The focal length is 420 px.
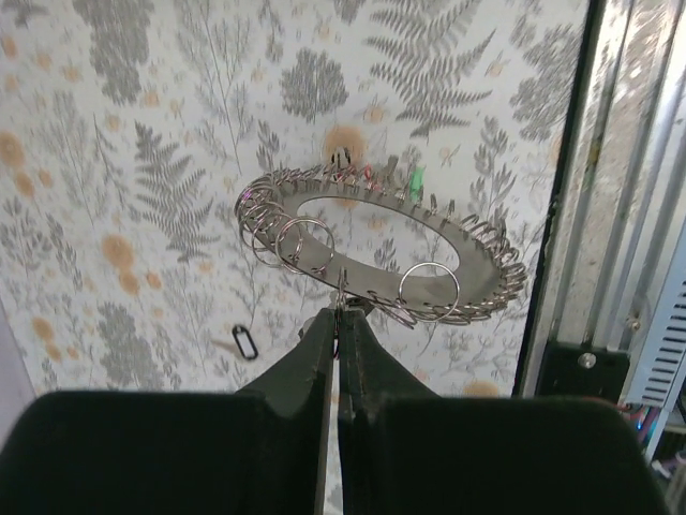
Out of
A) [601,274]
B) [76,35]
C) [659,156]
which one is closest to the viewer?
[659,156]

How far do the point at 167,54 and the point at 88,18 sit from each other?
89 millimetres

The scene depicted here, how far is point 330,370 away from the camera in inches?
3.45

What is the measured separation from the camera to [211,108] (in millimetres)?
398

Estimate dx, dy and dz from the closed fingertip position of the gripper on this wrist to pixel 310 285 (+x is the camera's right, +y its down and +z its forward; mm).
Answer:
(-34, 5, 295)

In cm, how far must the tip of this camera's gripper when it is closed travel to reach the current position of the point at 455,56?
26.9

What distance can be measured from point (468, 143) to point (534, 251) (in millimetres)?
112

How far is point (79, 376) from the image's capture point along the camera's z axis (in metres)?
0.617

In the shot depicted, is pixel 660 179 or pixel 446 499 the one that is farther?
pixel 660 179

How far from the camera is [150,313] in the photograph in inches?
20.72

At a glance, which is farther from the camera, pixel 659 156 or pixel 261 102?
pixel 261 102

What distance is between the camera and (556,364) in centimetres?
39.8

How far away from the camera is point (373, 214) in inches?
15.50

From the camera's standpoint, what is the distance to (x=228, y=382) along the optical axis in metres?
0.535

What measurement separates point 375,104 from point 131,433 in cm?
36.0

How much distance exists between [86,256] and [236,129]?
0.278 metres

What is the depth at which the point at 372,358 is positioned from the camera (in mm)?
95

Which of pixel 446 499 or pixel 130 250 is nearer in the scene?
pixel 446 499

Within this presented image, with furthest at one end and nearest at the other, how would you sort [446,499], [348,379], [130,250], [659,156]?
[130,250]
[659,156]
[348,379]
[446,499]

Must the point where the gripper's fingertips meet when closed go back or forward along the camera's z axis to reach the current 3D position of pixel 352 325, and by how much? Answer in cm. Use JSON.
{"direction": "back", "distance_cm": 2.9}

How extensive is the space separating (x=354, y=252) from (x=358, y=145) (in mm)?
104

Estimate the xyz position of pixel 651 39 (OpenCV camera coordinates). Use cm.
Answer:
(21.4, -15.7, 28.9)

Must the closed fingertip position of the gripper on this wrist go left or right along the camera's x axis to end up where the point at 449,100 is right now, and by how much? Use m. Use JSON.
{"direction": "right", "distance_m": 0.089}

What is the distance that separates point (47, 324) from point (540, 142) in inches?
26.22

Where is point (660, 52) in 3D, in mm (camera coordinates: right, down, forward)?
(222, -148, 290)

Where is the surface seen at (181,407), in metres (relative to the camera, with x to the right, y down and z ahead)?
(-0.013, 0.011, 0.033)

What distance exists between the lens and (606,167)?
0.327 metres
